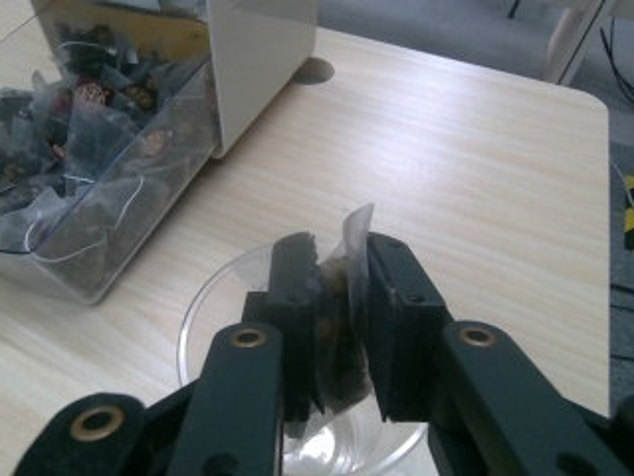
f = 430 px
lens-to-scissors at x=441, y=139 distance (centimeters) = No scissors in view
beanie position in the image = Not in frame
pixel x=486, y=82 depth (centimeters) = 38.6
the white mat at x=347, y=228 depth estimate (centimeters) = Not found
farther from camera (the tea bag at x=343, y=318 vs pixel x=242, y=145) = pixel x=242, y=145
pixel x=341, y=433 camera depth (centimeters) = 18.0
